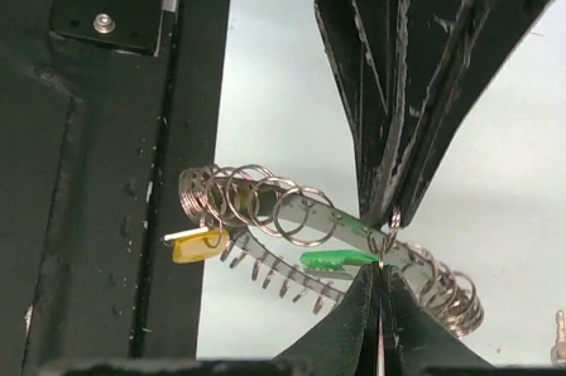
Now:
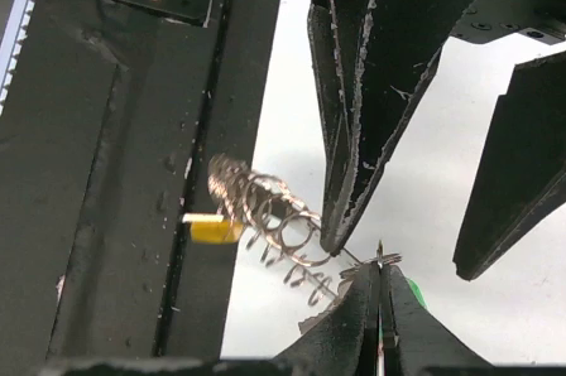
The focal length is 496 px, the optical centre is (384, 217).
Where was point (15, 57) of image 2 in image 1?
out of view
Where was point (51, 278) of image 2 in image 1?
[18, 309]
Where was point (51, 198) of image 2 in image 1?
[13, 231]
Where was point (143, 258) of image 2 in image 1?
[110, 282]
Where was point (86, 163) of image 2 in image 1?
[47, 194]
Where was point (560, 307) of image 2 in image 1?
[519, 295]
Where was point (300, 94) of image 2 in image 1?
[253, 113]
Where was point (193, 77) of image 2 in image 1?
[148, 104]
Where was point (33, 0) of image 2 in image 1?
out of view
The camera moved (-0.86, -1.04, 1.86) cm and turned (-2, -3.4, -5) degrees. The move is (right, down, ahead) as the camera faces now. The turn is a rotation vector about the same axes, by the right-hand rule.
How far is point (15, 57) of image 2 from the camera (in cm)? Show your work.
Same point in image 1: out of view, so can't triangulate
Depth by eye ≈ 32.4 cm
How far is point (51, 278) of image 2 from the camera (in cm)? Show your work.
Same point in image 1: (18, 309)
Lens distortion: too large to triangulate
Depth by eye ≈ 30.9 cm
